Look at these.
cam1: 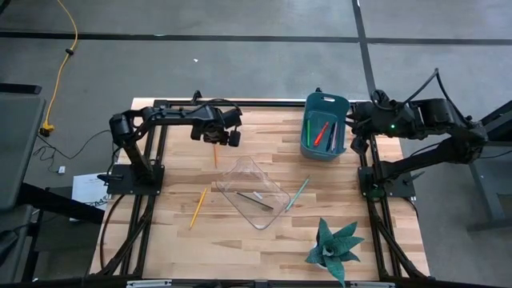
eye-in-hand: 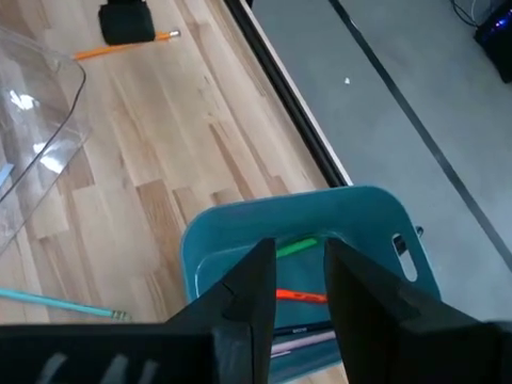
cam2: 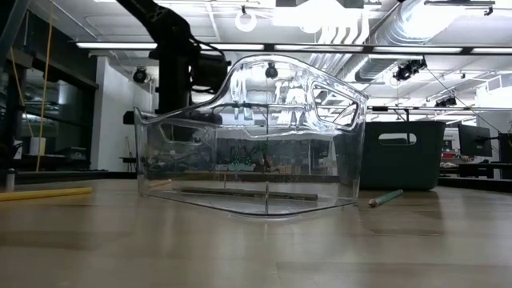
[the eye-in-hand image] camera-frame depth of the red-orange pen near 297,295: 46 centimeters
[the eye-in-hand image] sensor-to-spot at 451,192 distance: 188 centimeters
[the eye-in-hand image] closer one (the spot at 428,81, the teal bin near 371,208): The teal bin near 371,208
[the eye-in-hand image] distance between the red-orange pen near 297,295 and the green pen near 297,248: 7 centimeters
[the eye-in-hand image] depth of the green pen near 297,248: 49 centimeters
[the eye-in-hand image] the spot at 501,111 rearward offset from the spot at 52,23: 175 centimeters
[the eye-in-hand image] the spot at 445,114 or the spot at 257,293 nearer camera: The spot at 257,293
